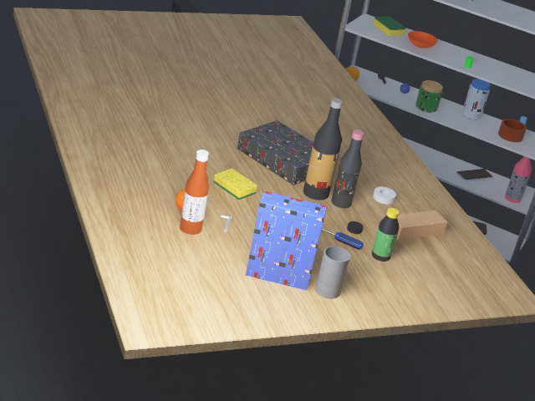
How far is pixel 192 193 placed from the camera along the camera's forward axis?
2.69 meters

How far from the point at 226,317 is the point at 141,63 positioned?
53.46 inches

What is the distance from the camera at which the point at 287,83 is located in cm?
363.8

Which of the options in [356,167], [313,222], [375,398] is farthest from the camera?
[375,398]

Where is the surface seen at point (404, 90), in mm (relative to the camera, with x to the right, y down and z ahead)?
(532, -428, 4105)

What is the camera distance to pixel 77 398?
3.06 m

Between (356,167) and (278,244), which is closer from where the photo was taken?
(278,244)

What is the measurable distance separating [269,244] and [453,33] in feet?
12.35

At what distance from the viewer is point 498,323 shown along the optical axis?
8.837 feet

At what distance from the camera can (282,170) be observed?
307.3 centimetres

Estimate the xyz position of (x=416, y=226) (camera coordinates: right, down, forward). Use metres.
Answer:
(0.411, 0.073, 2.907)

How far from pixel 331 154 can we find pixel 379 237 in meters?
0.30

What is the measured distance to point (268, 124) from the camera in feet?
10.59

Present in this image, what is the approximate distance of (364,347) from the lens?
348.6 centimetres

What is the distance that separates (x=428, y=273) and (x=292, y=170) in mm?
515

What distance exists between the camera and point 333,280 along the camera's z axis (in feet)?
8.50

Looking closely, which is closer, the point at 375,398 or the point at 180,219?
the point at 180,219

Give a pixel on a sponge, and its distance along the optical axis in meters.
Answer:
(235, 184), 2.957 meters
